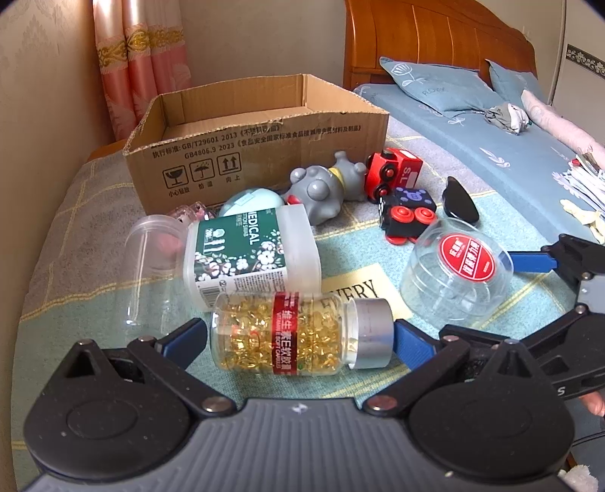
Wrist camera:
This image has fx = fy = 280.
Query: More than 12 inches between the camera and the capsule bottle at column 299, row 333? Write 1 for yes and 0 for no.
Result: 0
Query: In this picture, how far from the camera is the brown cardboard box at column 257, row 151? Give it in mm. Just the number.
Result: 234
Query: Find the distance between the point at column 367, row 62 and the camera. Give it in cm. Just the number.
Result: 101.4
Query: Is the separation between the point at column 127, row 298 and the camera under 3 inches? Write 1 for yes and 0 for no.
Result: 0
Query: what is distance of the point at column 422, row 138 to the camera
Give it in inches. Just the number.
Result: 15.7
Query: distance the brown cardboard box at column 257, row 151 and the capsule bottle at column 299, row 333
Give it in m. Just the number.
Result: 0.167
